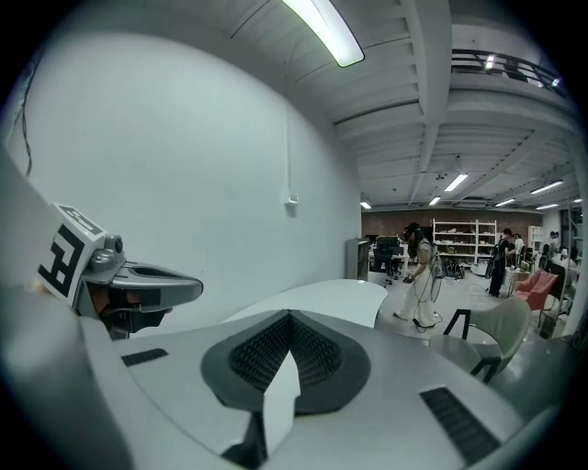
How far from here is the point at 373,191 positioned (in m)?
4.085

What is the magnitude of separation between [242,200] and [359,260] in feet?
5.425

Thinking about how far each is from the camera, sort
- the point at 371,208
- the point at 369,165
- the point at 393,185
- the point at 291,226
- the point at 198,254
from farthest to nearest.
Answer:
1. the point at 371,208
2. the point at 393,185
3. the point at 369,165
4. the point at 291,226
5. the point at 198,254

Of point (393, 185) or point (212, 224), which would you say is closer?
point (212, 224)

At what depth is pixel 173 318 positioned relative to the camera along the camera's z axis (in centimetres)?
38.7

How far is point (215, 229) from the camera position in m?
0.534

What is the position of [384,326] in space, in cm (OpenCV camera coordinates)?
(142.1, 130.6, 168.5)

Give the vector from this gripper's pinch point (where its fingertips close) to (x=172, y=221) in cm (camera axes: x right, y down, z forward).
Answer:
(-41.8, -12.1, 29.9)

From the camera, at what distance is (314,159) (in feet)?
3.636

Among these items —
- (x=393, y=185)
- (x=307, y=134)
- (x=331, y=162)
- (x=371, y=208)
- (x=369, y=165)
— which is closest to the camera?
(x=307, y=134)

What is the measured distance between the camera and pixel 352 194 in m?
1.920

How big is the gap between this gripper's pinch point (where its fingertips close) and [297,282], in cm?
88.0

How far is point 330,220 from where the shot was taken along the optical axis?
1.326 m

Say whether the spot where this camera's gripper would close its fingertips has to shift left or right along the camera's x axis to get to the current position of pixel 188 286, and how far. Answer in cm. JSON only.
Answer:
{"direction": "left", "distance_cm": 10.9}

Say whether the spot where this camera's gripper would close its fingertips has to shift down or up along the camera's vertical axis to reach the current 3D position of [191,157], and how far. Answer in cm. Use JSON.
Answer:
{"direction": "up", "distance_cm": 38.5}

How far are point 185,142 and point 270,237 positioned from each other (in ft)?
1.974

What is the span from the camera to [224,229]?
0.565 m

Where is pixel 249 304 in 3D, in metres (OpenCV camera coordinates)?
(-0.213, 0.324, 0.657)

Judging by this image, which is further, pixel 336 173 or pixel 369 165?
pixel 369 165

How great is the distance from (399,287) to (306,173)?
12.583 ft

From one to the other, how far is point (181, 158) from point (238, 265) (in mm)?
514

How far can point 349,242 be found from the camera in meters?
1.639

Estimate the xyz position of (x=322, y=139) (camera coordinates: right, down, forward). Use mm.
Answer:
(330, -1062, 1241)

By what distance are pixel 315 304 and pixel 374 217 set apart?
4980 millimetres

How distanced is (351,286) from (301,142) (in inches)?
45.22

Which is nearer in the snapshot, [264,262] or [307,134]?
[264,262]

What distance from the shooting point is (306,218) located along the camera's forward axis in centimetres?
101.7
